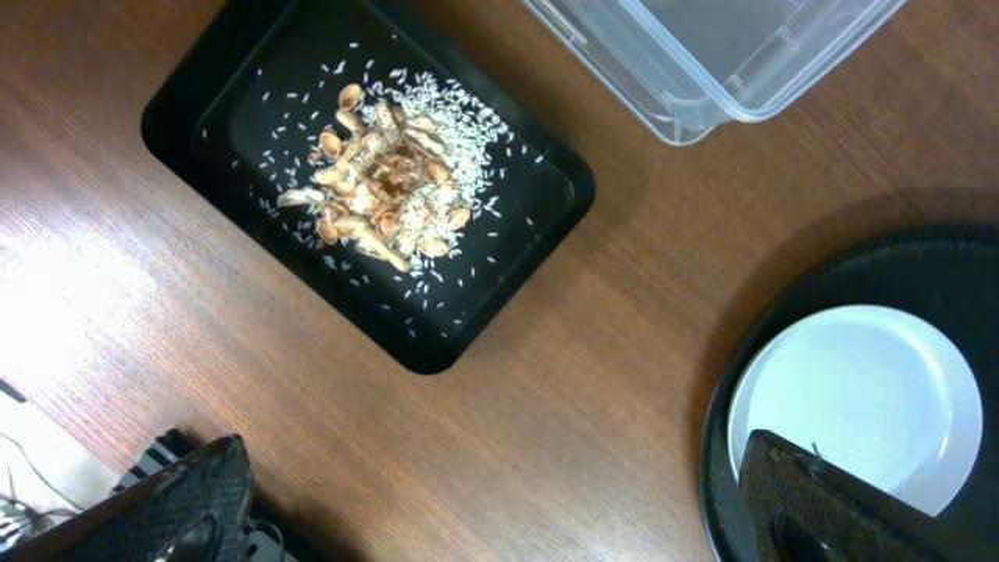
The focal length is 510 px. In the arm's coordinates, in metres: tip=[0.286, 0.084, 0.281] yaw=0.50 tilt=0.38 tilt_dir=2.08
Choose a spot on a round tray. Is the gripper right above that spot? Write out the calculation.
Round tray: pixel (924, 272)
Going straight down, the gripper lands at: (500, 299)
Offset right in the picture ≈ 0.318 m
Offset up in the picture ≈ 0.023 m
Picture right, in the arm's axes = (cos(yaw), sin(yaw)) = (cos(0.50), sin(0.50)) = (0.878, 0.479)
Picture up, in the arm's axes = (-sin(yaw), cos(yaw)) = (-0.479, 0.878)
Move = offset right · picture right + offset up · picture up = 0.318 · (0.878, 0.479) + 0.023 · (-0.479, 0.878) = (0.268, 0.173) m
Goal = tip + move = (0.286, 0.084) + (0.268, 0.173) = (0.554, 0.257) m
Length of the move = √(0.268² + 0.173²) = 0.319 m
Lined up (within 0.02 m)? 0.319 ≥ 0.02, so no
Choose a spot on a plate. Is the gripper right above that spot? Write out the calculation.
Plate: pixel (859, 384)
Going straight down, the gripper lands at: (500, 299)
Offset right in the picture ≈ 0.275 m
Offset up in the picture ≈ -0.064 m
Picture right, in the arm's axes = (cos(yaw), sin(yaw)) = (cos(0.50), sin(0.50)) = (0.878, 0.479)
Picture up, in the arm's axes = (-sin(yaw), cos(yaw)) = (-0.479, 0.878)
Move = offset right · picture right + offset up · picture up = 0.275 · (0.878, 0.479) + (-0.064) · (-0.479, 0.878) = (0.272, 0.076) m
Goal = tip + move = (0.286, 0.084) + (0.272, 0.076) = (0.558, 0.160) m
Length of the move = √(0.272² + 0.076²) = 0.282 m
Lined up (within 0.02 m)? 0.282 ≥ 0.02, so no
